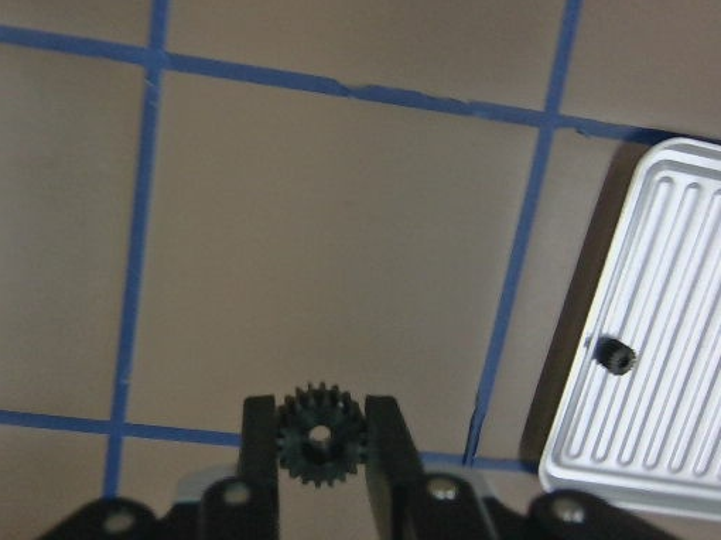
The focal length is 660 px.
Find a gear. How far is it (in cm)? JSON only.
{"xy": [320, 420], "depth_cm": 15.2}
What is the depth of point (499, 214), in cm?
41.3
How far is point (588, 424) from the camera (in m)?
0.452
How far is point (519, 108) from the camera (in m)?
0.397
